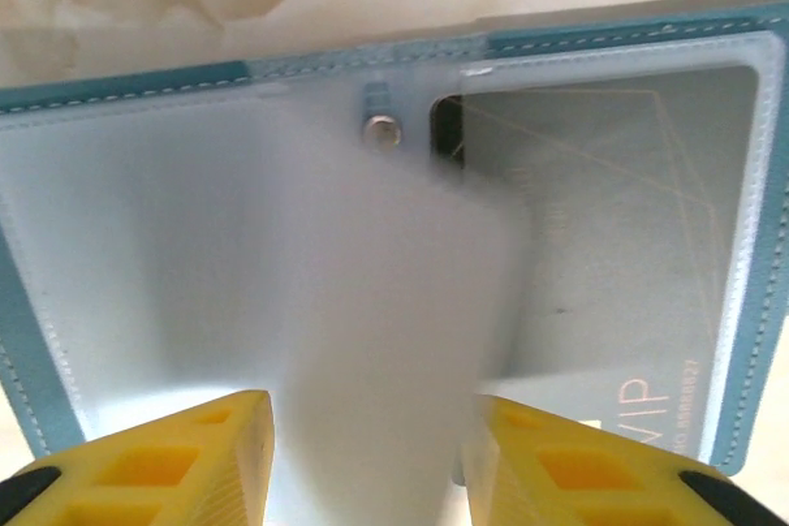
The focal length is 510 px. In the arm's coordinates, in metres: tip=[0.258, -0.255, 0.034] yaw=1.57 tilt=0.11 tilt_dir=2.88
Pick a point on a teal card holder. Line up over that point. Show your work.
Teal card holder: at (124, 253)
Where the gripper would land: (366, 382)
Error right in the picture ~ -0.050 m
Error up in the picture ~ 0.023 m
Picture right, in the arm's axes = (cos(yaw), sin(yaw)) = (cos(1.57), sin(1.57)) = (0.001, 1.000)
Picture up, in the arm's axes = (-sin(yaw), cos(yaw)) = (-1.000, 0.001)
Move = error right * picture right + error up * picture up = -0.050 * (0.001, 1.000) + 0.023 * (-1.000, 0.001) = (-0.023, -0.050) m
Target = tip + move = (0.258, -0.255) + (-0.023, -0.050) = (0.235, -0.305) m
Length of the move = sqrt((-0.023)**2 + (-0.050)**2) = 0.055 m
Already lined up (within 0.02 m)? 0.055 >= 0.02, so no
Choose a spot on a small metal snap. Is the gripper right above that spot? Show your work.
Small metal snap: at (376, 132)
Where the gripper would land: (366, 382)
Error right in the picture ~ 0.002 m
Error up in the picture ~ 0.049 m
Picture right, in the arm's axes = (cos(yaw), sin(yaw)) = (cos(1.57), sin(1.57)) = (0.001, 1.000)
Picture up, in the arm's axes = (-sin(yaw), cos(yaw)) = (-1.000, 0.001)
Move = error right * picture right + error up * picture up = 0.002 * (0.001, 1.000) + 0.049 * (-1.000, 0.001) = (-0.049, 0.002) m
Target = tip + move = (0.258, -0.255) + (-0.049, 0.002) = (0.209, -0.253) m
Length of the move = sqrt((-0.049)**2 + 0.002**2) = 0.049 m
Lined up (within 0.02 m)? 0.049 >= 0.02, so no
